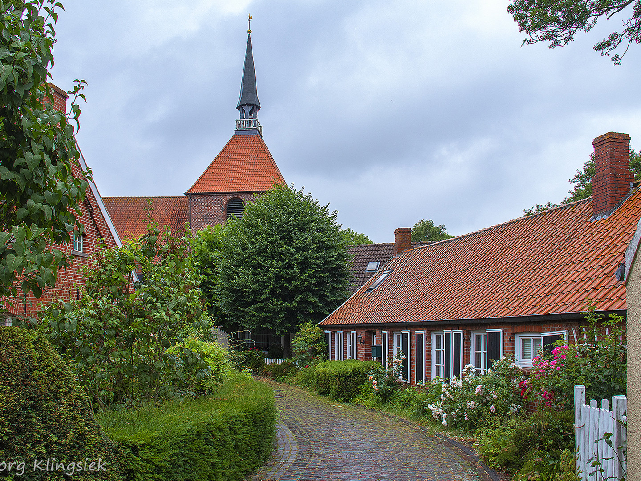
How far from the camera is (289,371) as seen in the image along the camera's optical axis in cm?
2610

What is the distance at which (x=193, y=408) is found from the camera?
7.23 metres

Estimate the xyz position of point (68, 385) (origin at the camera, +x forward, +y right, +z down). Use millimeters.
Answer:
(4620, -2149, 1233)

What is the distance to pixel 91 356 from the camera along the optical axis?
256 inches

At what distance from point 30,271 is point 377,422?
1144 centimetres

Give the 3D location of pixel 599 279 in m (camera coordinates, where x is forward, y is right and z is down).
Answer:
(10.75, 5.41, 0.75)

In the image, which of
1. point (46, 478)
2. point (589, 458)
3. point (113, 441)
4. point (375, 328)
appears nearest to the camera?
point (46, 478)

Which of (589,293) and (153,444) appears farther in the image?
(589,293)

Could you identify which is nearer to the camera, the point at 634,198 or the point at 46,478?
the point at 46,478

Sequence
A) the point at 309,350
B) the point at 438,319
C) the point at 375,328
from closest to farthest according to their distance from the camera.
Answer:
the point at 438,319, the point at 375,328, the point at 309,350

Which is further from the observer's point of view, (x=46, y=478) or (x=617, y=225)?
(x=617, y=225)

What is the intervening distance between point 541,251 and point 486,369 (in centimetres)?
375

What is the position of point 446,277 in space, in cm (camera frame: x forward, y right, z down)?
(1837, 419, 123)

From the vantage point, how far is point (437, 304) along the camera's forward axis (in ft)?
54.1

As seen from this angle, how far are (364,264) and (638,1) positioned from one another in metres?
22.7

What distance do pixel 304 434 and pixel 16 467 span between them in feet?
29.5

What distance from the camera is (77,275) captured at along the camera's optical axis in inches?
530

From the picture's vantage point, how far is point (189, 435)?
20.3ft

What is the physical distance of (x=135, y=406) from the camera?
6979mm

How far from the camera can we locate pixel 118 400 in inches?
298

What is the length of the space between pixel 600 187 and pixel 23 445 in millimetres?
13378

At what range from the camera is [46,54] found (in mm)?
4650

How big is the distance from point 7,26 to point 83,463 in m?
3.77
